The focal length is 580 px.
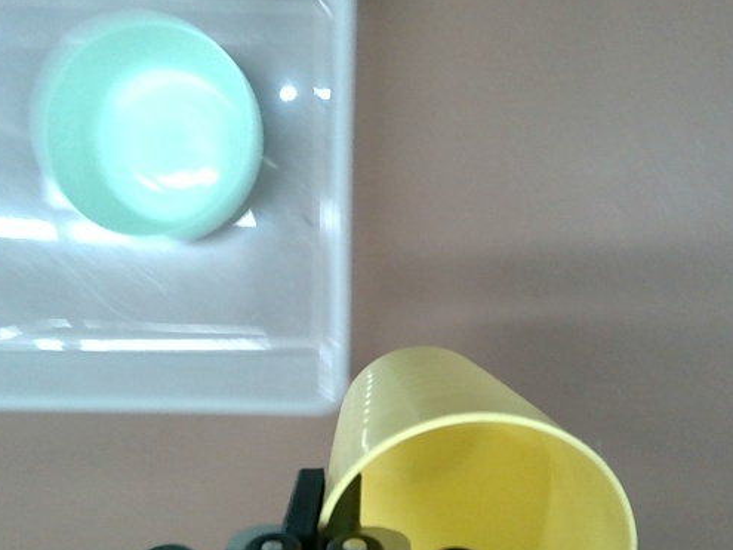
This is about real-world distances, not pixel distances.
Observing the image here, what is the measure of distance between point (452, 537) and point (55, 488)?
0.289 m

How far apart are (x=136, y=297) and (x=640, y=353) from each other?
329mm

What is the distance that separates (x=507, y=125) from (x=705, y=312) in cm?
18.0

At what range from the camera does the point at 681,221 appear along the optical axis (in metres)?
0.372

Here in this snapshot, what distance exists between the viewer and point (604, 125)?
1.201 ft

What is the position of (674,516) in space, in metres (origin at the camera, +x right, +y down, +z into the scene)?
(0.212, 0.166, 0.385)

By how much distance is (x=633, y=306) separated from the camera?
37.4 centimetres

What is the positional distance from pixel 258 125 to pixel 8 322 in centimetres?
20.4

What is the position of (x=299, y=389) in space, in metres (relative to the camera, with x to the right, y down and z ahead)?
(-0.036, 0.061, 0.305)

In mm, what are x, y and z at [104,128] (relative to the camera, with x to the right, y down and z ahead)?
(-160, -90, 354)

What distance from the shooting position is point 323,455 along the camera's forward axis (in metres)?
0.371

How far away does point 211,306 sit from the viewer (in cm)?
36.3

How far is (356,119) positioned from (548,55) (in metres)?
0.125

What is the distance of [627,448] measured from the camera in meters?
0.380

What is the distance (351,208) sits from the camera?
36.3 cm

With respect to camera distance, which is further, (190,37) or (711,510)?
(711,510)

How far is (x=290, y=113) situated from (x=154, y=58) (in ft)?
0.283

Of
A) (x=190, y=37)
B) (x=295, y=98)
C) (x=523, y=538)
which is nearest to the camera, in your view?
(x=523, y=538)

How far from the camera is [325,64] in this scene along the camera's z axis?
356 millimetres

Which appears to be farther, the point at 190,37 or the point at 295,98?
the point at 295,98

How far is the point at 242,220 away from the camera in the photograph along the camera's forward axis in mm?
361

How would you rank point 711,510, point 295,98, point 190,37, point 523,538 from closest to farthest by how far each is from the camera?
point 523,538
point 190,37
point 295,98
point 711,510

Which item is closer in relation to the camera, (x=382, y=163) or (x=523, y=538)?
(x=523, y=538)
